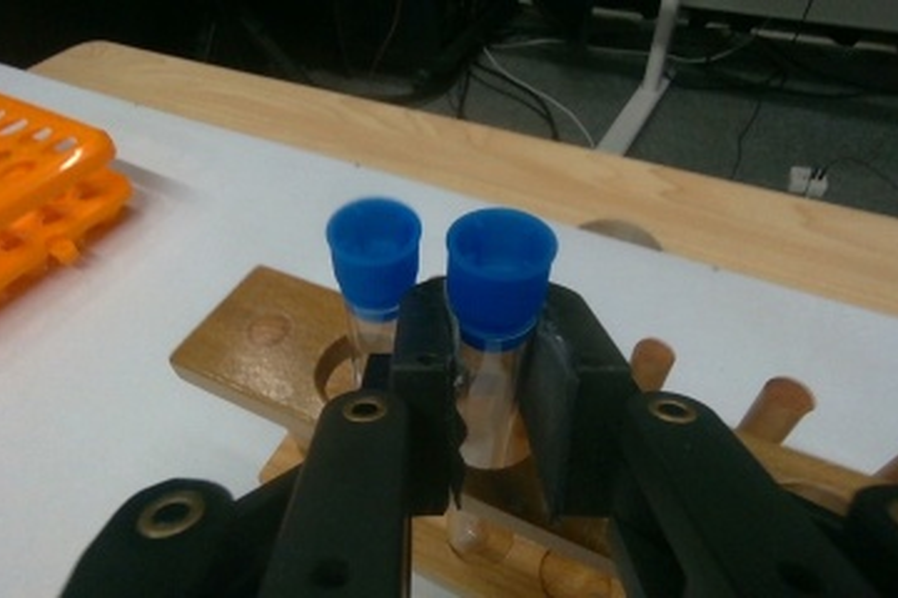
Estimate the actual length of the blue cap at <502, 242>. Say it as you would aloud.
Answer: Two centimetres.
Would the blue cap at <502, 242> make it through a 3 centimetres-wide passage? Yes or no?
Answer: Yes.
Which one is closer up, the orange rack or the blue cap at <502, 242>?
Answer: The blue cap.
